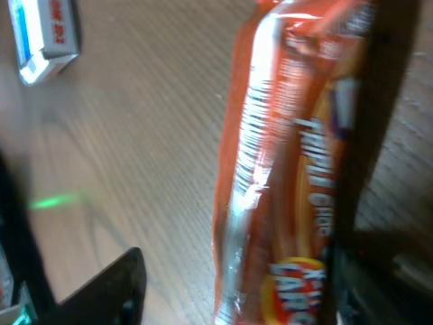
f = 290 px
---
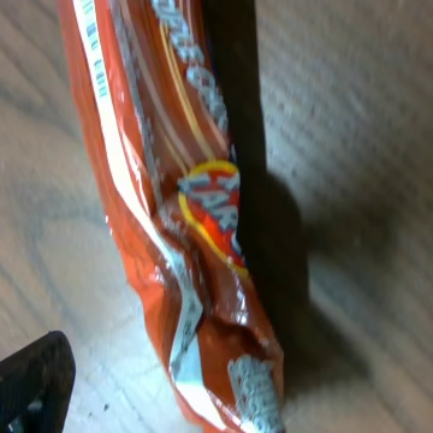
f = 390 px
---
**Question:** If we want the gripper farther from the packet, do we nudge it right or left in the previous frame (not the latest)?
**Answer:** left

